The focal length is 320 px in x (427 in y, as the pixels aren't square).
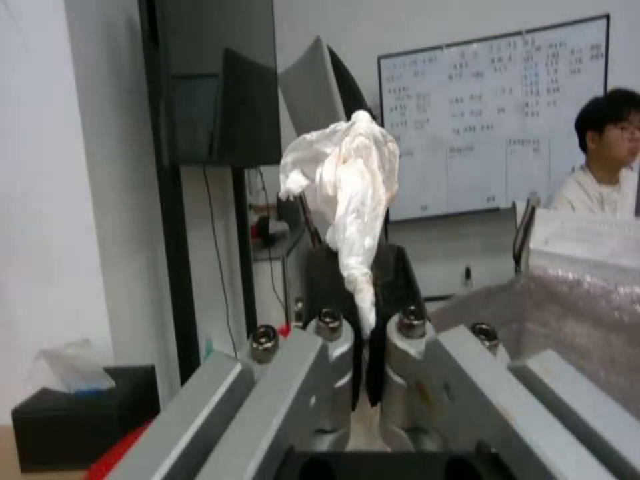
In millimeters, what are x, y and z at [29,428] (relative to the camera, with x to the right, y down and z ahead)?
(-518, 251, 573)

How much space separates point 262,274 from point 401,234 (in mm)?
1438

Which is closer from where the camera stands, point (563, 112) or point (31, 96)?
point (31, 96)

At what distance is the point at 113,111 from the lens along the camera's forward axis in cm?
71.6

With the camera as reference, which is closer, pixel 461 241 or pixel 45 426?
pixel 45 426

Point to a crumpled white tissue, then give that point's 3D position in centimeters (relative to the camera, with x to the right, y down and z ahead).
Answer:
(347, 179), at (0.9, -1.6, 11.2)

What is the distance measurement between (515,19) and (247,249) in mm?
2540

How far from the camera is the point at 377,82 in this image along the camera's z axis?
2.65 m

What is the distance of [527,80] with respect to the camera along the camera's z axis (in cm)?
241.9

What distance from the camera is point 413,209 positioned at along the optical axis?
258.9 centimetres

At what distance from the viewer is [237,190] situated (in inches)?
51.13

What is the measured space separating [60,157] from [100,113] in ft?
0.33

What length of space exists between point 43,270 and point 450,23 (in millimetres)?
2813

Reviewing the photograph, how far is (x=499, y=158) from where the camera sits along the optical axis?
2.50 metres

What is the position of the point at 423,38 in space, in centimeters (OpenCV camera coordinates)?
(81.9, -121.5, 258.4)

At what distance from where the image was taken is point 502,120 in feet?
8.09

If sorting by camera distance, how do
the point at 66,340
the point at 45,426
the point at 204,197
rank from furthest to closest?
the point at 204,197 > the point at 66,340 > the point at 45,426

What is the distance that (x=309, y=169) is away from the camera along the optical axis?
4.95 inches
